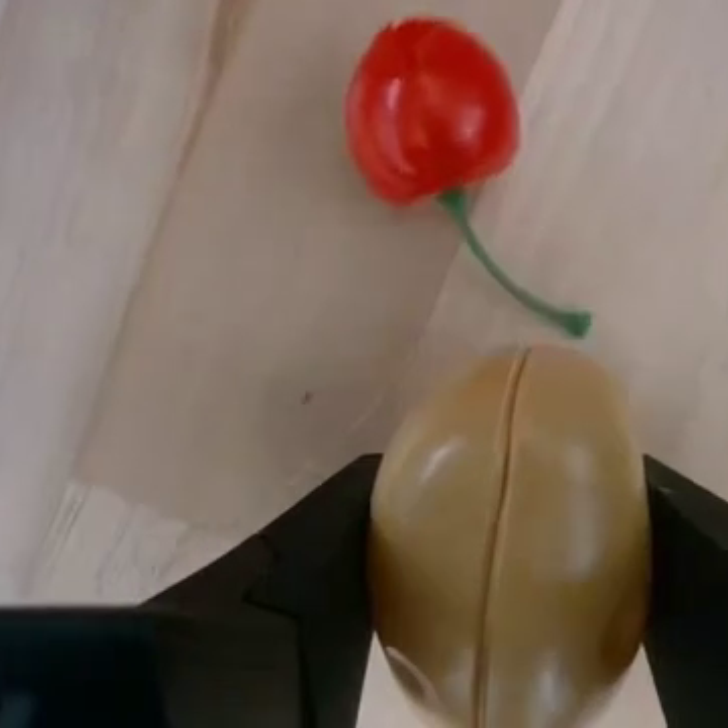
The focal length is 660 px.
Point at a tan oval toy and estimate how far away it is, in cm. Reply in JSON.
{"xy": [506, 530], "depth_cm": 7.2}
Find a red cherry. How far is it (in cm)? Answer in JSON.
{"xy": [431, 112], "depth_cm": 8.9}
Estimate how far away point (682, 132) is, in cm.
10.9
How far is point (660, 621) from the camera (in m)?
0.082
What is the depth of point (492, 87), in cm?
9.1
